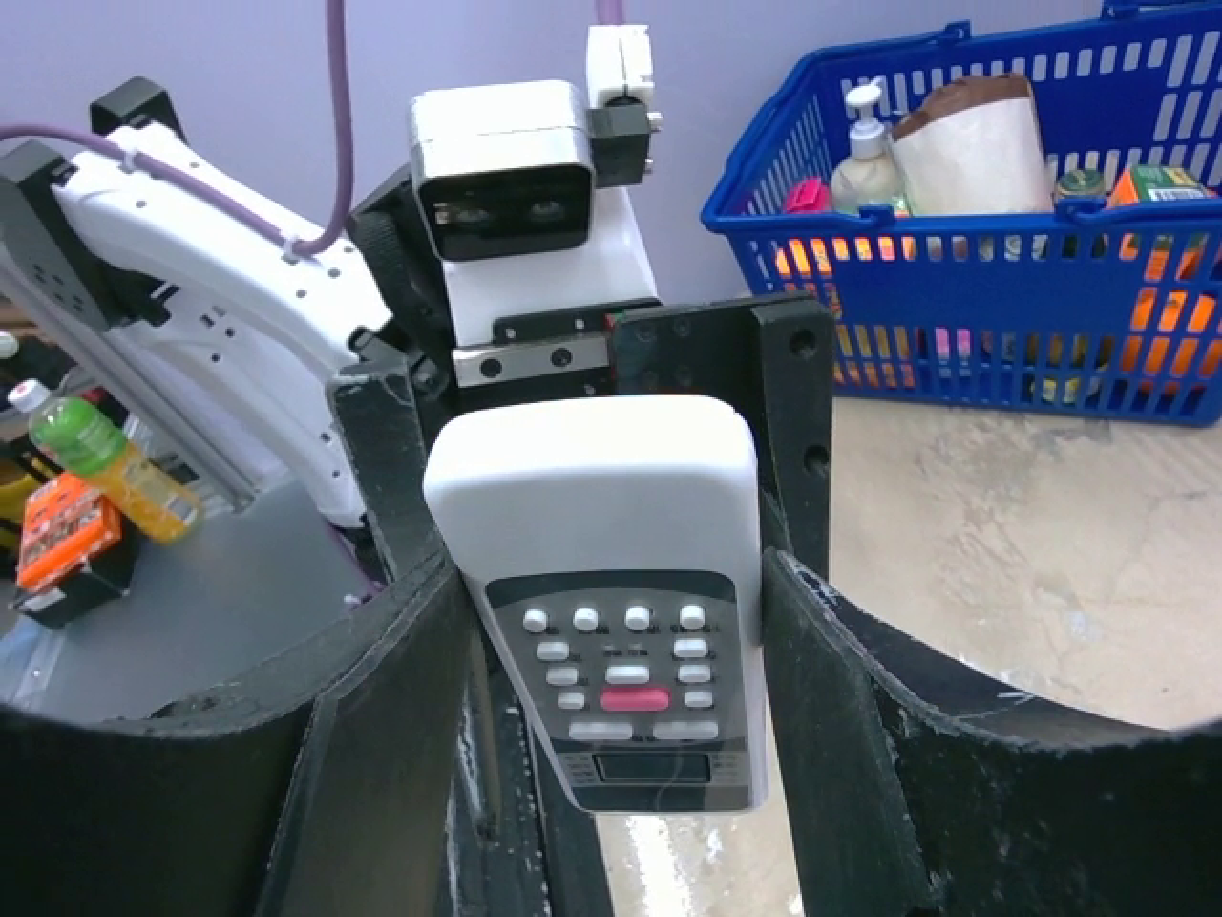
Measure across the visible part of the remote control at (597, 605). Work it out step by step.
Physical span ≈ 5.0 cm
Opposite edges: (480, 610), (758, 600)
Span in the image = √((758 − 480)² + (610 − 600)²) = 278 px
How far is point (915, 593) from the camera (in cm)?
53.4
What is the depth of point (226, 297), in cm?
36.6
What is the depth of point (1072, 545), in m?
0.52
